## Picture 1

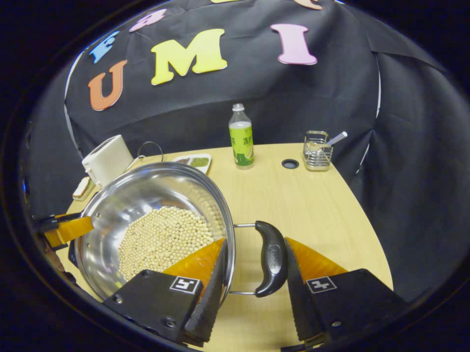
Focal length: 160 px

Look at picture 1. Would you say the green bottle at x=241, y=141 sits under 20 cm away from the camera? No.
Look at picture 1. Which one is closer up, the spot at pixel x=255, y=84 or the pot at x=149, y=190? The pot at x=149, y=190.
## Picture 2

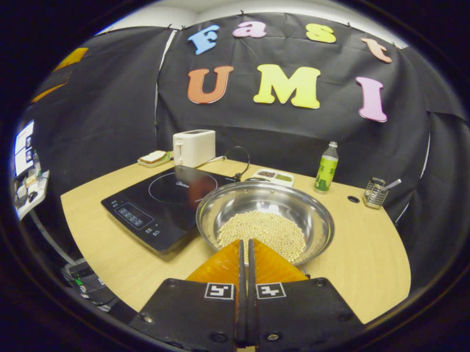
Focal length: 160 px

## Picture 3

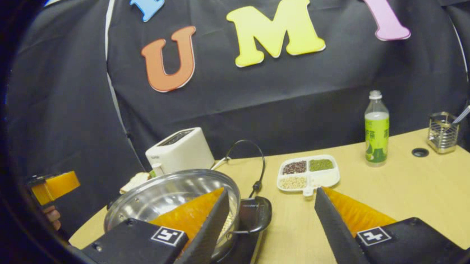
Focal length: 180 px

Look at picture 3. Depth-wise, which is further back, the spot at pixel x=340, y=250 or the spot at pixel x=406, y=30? The spot at pixel x=406, y=30.
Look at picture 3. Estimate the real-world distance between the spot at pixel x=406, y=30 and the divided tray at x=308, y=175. 77.9 cm.
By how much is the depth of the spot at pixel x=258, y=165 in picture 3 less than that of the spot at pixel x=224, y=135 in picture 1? 16.3 cm.
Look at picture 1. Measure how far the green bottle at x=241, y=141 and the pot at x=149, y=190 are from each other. 28.2 cm.
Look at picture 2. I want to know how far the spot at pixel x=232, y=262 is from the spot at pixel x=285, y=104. 86.3 cm.
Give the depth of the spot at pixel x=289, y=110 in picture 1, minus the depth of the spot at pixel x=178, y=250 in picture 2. 35.8 cm.
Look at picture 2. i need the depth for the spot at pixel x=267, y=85 73.5 cm.
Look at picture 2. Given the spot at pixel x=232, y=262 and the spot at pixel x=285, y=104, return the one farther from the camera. The spot at pixel x=285, y=104.
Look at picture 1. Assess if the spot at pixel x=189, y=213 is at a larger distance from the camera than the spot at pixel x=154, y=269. Yes.
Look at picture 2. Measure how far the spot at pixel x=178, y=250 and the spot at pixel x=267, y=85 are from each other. 93.2 cm.
